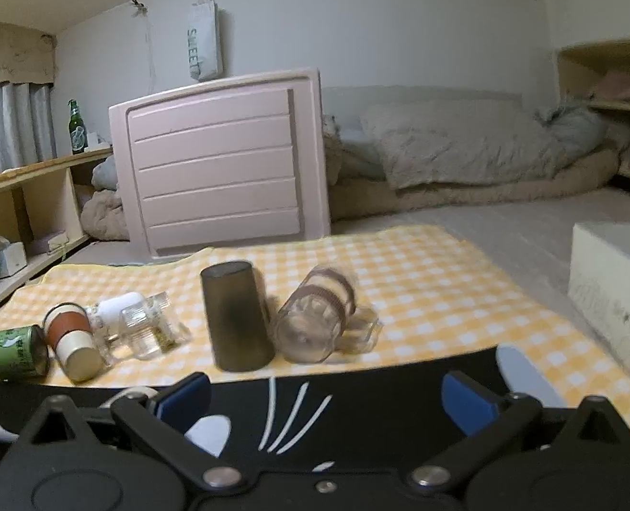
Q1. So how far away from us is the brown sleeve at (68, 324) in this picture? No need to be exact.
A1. 0.4 m

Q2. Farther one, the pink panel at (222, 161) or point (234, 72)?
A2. Point (234, 72)

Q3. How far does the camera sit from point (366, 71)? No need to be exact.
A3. 1.2 m

